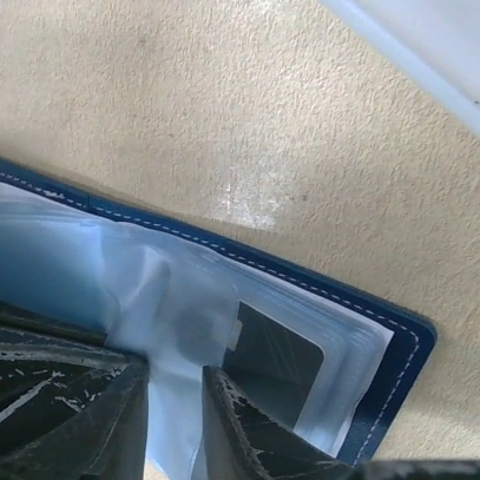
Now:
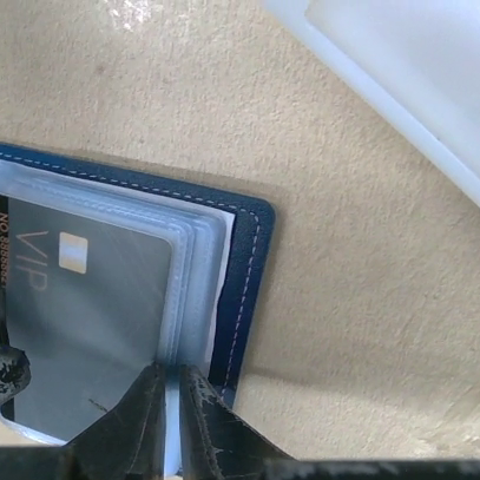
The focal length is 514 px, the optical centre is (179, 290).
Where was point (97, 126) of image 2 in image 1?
[142, 100]
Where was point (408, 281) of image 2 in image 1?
[472, 266]
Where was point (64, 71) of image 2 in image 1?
[109, 45]
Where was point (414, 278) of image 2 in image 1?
[479, 264]
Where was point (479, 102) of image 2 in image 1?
out of view
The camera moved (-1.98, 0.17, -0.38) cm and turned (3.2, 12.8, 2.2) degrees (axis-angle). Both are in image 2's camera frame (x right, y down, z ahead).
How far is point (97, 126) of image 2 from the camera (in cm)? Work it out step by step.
Match in image 1: (142, 100)
Lens distortion: small
With the camera's turn undone = (142, 100) rotated by (-3.2, -12.8, -2.2) degrees = (17, 128)
Shift in x = 17 − 97 = -80 px
Pixels from centre = 17 − 179 = -162 px
Depth = (focal length × move right − pixels from centre × move ahead) / shift = (514 × (-1.98) − (-162) × (-0.38)) / (-80) = (-1017.72 − 61.56) / (-80) = -1079.28 / (-80) = 13.5 cm
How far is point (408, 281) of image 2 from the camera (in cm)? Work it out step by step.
Match in image 1: (472, 266)
Lens distortion: small
With the camera's turn undone = (472, 266) rotated by (-3.2, -12.8, -2.2) degrees = (334, 288)
Shift in x = 334 − 408 = -74 px
Pixels from centre = 334 − 179 = 155 px
Depth = (focal length × move right − pixels from centre × move ahead) / shift = (514 × (-1.98) − 155 × (-0.38)) / (-74) = (-1017.72 − (-58.9)) / (-74) = -958.82 / (-74) = 13.0 cm
